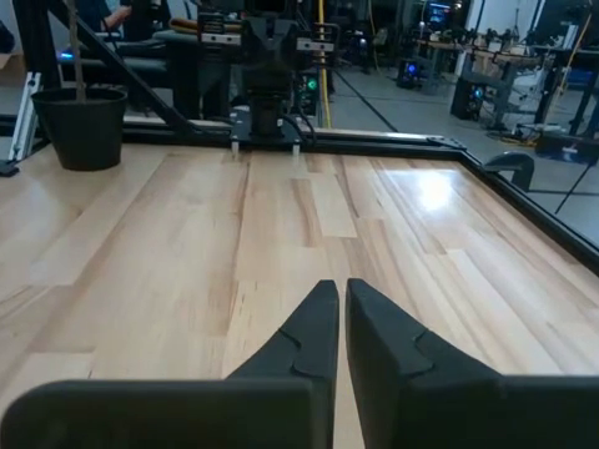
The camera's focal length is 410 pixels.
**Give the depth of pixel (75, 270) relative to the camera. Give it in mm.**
About 372 millimeters.

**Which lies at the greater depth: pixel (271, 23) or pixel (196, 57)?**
Pixel (196, 57).

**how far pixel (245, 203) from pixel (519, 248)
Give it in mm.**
About 340 millimeters.

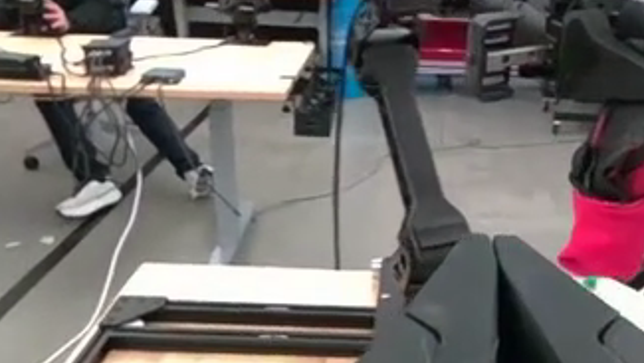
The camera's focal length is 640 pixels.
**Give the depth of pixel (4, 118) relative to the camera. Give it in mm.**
About 4134 millimeters.

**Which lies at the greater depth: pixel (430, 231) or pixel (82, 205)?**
Pixel (82, 205).

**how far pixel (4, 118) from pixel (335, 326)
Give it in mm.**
About 3860 millimeters.

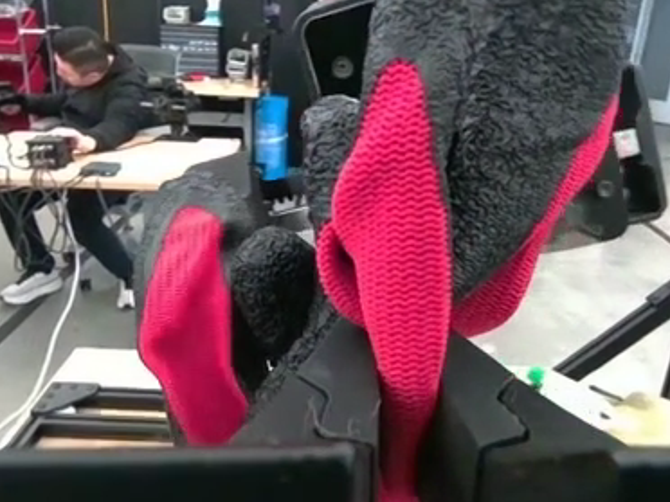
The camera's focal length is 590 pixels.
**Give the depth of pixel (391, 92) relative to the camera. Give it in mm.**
About 86 millimeters.

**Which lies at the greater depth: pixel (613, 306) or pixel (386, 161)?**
Pixel (613, 306).

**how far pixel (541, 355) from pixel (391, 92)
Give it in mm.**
About 2600 millimeters.

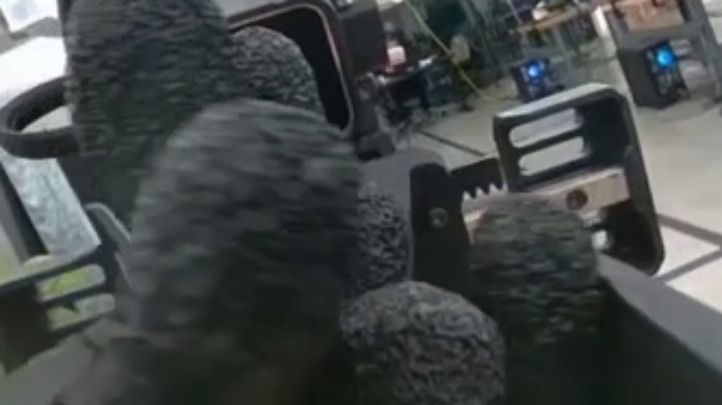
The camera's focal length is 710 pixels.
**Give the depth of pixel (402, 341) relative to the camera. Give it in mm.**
About 80 millimeters.

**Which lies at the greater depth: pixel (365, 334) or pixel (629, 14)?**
Pixel (629, 14).

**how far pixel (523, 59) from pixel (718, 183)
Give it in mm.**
About 2457 millimeters.

